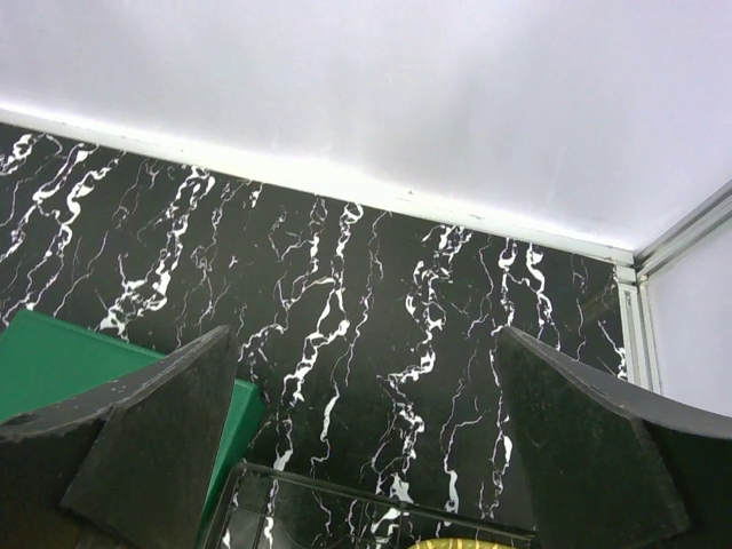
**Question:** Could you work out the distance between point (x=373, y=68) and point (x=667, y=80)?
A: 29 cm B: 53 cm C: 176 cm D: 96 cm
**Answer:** A

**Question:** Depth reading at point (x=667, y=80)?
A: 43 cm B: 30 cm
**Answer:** A

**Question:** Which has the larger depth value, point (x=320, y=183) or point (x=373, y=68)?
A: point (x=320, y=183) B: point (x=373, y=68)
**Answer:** A

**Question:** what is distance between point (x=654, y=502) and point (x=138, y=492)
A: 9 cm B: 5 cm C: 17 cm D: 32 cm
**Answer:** A

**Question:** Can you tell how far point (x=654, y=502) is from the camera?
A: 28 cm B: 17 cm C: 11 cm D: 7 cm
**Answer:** D

